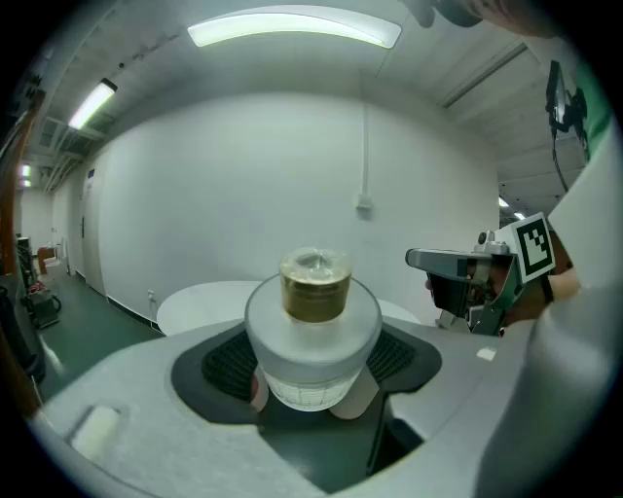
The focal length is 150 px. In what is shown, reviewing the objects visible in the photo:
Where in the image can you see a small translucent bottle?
(312, 335)

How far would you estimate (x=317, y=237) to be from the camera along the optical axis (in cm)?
93.4

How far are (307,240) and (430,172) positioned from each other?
115.6 centimetres

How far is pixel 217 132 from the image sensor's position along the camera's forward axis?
80.4 cm

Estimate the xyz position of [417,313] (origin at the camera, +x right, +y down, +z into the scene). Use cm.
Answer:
(91.5, 57.4, 105.7)

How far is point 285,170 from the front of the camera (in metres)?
0.874

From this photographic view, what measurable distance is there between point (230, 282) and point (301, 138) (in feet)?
3.440

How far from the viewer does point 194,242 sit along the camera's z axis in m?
0.884

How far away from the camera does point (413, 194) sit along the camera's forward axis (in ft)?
3.093

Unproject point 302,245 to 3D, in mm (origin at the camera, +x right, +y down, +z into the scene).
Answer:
(-63, -15, 934)

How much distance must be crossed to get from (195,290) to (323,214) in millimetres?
877

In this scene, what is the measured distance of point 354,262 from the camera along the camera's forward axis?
38.11 inches

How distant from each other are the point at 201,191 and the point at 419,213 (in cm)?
160.4

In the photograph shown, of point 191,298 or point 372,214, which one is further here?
point 372,214

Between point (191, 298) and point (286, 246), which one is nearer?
point (191, 298)

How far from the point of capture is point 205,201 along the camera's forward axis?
0.861 m

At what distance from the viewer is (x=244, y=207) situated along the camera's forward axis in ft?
2.906
